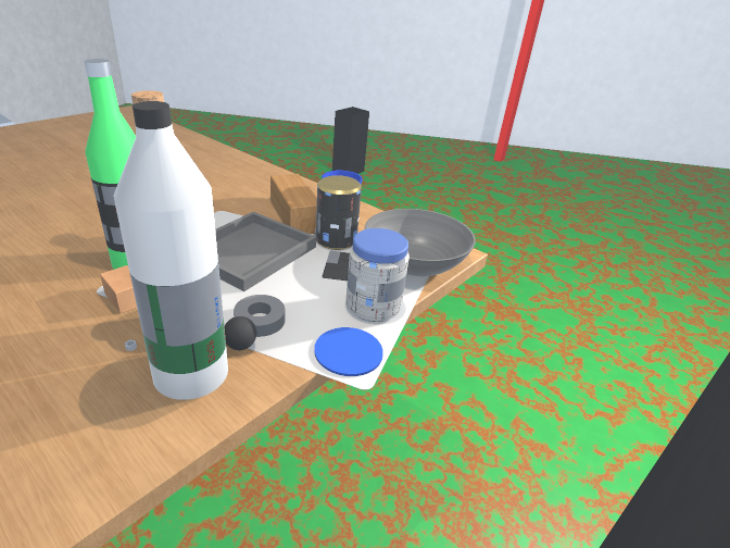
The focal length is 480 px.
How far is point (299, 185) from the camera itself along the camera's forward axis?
91.5 centimetres

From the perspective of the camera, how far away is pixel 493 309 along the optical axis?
2.016 meters

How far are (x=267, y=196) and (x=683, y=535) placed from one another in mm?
842

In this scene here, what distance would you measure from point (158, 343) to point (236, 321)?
0.378 feet

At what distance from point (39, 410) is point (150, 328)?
16.2 centimetres

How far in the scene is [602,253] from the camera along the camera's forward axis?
250.0 centimetres

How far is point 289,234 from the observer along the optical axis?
0.848 metres

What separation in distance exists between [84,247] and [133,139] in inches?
9.69

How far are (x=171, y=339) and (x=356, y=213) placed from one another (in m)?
0.419

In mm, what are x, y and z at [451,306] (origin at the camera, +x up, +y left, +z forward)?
(-132, -349, 2009)

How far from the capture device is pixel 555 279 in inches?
88.67

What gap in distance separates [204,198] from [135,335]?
27.7cm

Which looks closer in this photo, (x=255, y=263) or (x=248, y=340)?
(x=248, y=340)

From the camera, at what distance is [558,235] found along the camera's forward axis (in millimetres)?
2636

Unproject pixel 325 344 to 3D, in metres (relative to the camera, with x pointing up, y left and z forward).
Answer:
(-0.091, 0.052, 0.620)

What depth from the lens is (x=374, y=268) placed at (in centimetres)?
62.2

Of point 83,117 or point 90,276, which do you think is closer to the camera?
point 90,276

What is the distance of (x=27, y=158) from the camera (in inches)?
42.36

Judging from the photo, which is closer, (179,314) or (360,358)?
(179,314)

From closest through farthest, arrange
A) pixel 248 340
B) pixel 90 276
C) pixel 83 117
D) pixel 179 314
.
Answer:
pixel 179 314
pixel 248 340
pixel 90 276
pixel 83 117

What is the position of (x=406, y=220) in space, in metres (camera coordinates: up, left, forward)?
(0.095, -0.072, 0.862)

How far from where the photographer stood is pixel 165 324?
466 mm

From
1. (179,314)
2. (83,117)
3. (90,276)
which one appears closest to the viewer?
(179,314)
